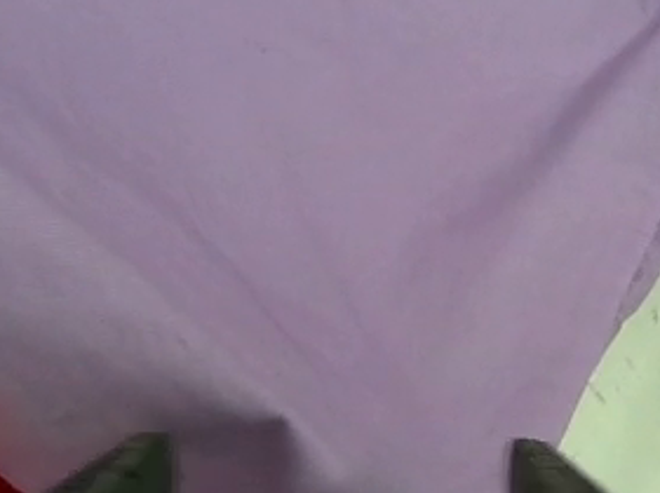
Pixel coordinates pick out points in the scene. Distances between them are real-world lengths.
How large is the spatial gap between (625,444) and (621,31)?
15.3 centimetres

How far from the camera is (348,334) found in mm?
222

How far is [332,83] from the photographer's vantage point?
268 mm

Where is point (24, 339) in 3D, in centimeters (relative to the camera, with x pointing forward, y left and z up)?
(15.6, 5.1, -1.6)

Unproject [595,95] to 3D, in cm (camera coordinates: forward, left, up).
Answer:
(32.5, -9.3, 5.2)

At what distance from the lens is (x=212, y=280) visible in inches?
8.14

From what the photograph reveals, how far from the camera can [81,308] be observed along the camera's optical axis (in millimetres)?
158

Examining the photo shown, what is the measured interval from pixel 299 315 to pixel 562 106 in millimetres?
145

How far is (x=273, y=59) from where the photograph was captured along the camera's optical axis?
0.260 m

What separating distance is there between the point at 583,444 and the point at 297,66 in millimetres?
158

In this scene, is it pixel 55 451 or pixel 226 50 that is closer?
pixel 55 451

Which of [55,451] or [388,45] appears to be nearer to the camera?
[55,451]

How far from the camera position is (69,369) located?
0.158 m

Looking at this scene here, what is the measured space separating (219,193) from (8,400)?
0.269 ft

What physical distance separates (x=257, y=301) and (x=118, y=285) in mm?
54

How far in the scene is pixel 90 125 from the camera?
0.710 ft

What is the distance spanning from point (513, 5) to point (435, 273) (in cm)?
12.6

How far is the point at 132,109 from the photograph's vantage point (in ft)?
0.743

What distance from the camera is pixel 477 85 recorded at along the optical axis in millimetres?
300

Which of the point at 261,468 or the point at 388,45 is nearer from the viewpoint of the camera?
the point at 261,468

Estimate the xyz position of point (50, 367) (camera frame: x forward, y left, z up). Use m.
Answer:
(0.158, 0.047, -0.021)
